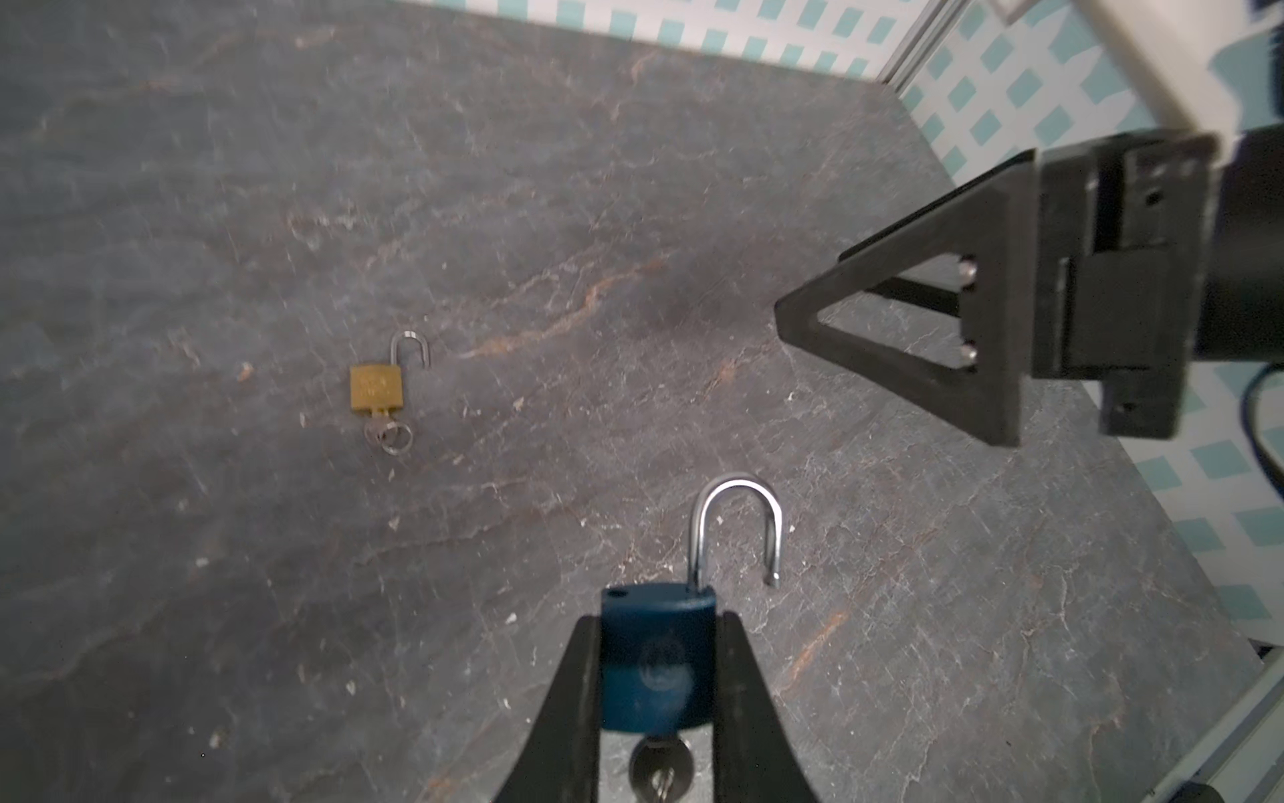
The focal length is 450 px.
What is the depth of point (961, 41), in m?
0.591
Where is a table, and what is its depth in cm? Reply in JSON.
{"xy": [208, 626], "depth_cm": 19.5}
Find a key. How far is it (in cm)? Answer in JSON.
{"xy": [661, 765], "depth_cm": 8.9}
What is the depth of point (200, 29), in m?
0.317
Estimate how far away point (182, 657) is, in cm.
18.9
